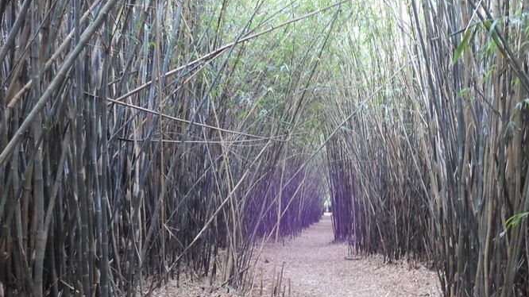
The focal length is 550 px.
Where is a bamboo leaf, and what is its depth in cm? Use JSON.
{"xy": [462, 44], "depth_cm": 241.1}
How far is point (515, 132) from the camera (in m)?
3.073
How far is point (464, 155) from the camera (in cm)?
352.4
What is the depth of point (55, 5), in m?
2.688
